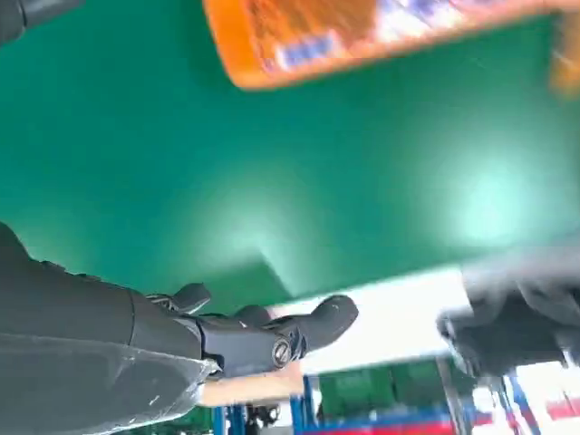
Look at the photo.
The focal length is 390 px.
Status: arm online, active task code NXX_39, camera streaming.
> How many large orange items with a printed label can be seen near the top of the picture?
There is one, cut off by the top edge.
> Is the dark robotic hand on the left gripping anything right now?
No, its visible fingers don't appear to be holding anything.
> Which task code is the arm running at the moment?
NXX_39
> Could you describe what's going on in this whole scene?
A dark grey robotic hand reaches in from the left over a shiny green surface that reflects bright lights. A blurry orange item with a printed label lies near the top, and another dark shape is at the right. Along the bottom there is a cluttered background with blue, red and green parts.
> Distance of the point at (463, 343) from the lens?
748 mm.
